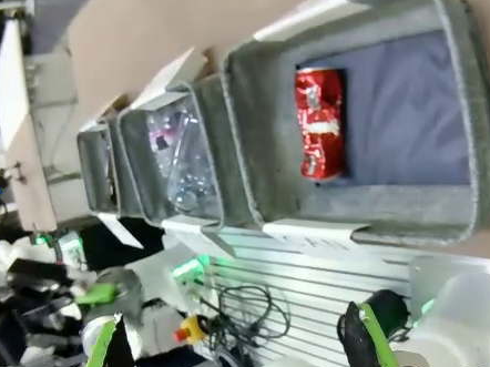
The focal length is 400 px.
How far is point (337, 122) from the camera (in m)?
0.447
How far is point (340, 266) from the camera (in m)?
0.728
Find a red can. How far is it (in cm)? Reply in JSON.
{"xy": [317, 87], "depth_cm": 42.6}
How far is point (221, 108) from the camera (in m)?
0.548
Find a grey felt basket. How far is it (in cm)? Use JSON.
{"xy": [424, 184], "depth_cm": 39.8}
